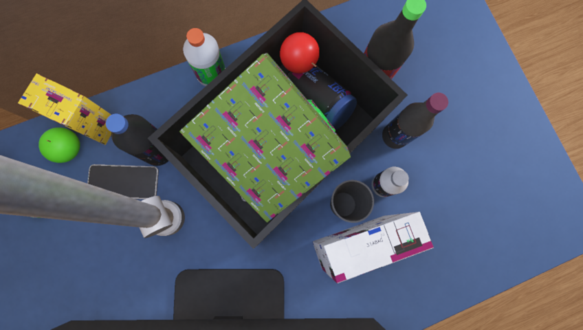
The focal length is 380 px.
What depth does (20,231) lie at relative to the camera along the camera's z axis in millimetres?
780

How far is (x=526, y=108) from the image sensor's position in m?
0.86

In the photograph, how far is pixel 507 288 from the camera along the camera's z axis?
795 mm

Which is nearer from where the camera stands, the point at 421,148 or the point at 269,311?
the point at 269,311

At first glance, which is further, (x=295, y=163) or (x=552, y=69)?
(x=552, y=69)

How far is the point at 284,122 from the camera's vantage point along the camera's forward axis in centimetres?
59.1

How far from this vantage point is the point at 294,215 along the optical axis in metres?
0.80

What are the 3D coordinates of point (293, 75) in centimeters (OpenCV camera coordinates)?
(0.3, -17.2, 73.5)

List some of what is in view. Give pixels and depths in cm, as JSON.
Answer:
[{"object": "bottle", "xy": [413, 121], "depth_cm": 68.0}, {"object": "jar", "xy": [325, 95], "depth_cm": 70.8}, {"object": "box", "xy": [67, 108], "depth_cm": 66.6}]

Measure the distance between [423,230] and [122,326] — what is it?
520mm

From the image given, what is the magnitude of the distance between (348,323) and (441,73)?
1.904 ft

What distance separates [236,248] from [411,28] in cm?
52.8

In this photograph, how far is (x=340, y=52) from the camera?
2.382ft

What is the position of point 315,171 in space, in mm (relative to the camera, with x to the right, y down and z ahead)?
(39, 11, 613)

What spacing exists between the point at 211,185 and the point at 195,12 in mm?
590

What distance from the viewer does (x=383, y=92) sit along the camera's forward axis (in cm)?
71.2

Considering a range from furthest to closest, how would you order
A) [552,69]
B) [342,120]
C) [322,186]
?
[552,69], [322,186], [342,120]

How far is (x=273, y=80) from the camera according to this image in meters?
0.57
